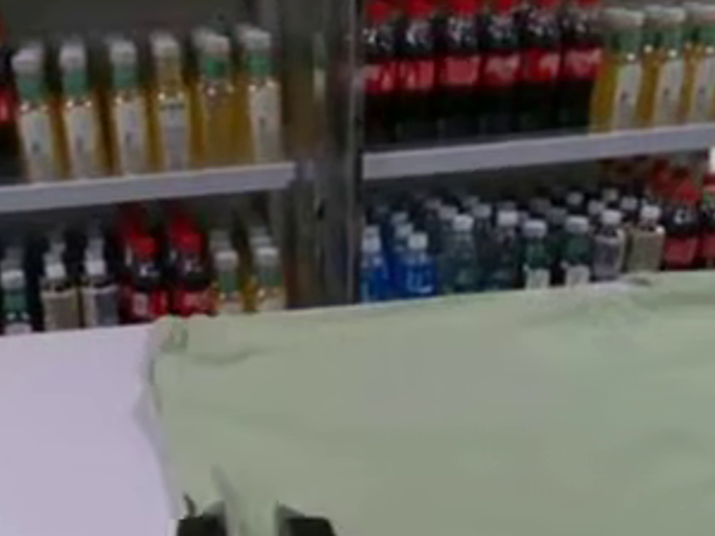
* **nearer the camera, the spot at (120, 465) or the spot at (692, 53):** the spot at (120, 465)
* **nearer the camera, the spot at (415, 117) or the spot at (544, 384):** the spot at (544, 384)
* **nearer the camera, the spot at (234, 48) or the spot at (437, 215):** the spot at (234, 48)
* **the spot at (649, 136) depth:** 1.46 m
